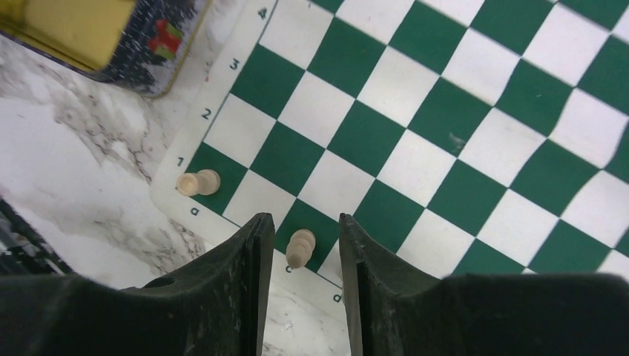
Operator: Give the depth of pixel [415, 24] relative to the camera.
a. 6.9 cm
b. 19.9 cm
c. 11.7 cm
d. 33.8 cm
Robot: b. 19.9 cm
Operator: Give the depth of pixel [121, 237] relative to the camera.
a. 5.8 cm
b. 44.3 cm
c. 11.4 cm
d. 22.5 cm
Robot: d. 22.5 cm
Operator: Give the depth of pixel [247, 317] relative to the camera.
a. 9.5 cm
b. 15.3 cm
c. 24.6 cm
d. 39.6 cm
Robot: a. 9.5 cm
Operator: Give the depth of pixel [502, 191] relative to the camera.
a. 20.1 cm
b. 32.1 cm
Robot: a. 20.1 cm
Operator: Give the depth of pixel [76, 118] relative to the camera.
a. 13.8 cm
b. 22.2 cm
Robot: b. 22.2 cm
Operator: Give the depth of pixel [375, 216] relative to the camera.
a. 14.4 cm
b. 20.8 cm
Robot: b. 20.8 cm
